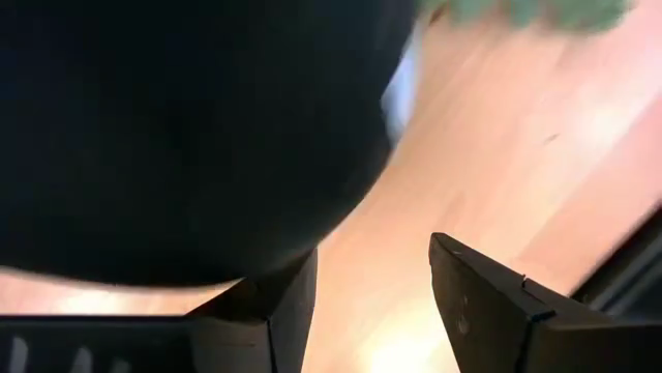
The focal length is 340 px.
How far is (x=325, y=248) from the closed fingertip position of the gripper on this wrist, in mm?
41

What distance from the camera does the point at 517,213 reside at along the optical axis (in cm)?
14.8

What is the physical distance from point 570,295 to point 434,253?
12.6cm

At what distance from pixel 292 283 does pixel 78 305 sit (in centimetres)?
12.1

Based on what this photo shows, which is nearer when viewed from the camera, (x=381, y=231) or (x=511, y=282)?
(x=511, y=282)

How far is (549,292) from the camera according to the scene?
0.214 feet

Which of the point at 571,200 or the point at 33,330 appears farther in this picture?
the point at 571,200

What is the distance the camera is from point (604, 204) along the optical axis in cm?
15.1

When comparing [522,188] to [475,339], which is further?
[522,188]

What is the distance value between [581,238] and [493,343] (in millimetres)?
125

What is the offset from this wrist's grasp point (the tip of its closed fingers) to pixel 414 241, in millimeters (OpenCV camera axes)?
(26, 4, 41)

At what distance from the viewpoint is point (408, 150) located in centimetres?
13.4

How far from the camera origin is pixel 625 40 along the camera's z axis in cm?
12.1

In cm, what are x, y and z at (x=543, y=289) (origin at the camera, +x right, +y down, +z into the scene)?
(4.2, 2.0, 6.7)

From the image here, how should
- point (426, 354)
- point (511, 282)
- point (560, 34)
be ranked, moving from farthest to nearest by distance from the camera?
1. point (426, 354)
2. point (560, 34)
3. point (511, 282)

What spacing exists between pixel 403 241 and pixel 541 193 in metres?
0.063

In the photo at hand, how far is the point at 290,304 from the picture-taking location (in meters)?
0.083

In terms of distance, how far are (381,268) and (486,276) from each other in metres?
0.084

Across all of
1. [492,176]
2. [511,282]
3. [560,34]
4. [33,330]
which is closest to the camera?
[33,330]

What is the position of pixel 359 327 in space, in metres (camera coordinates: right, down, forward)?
(0.013, 0.068, 0.166)

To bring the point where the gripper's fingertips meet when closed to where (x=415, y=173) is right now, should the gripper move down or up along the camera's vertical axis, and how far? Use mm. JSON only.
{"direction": "up", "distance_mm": 26}

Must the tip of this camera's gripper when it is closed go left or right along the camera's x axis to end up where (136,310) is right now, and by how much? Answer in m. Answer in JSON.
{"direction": "left", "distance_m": 0.099}

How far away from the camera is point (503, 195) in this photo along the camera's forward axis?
0.473 ft

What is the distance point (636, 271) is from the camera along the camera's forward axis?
0.165 meters

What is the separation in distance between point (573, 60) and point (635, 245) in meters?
0.102

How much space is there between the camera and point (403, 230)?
0.484 feet

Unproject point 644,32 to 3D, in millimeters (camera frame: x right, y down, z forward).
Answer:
(113, -57, 121)
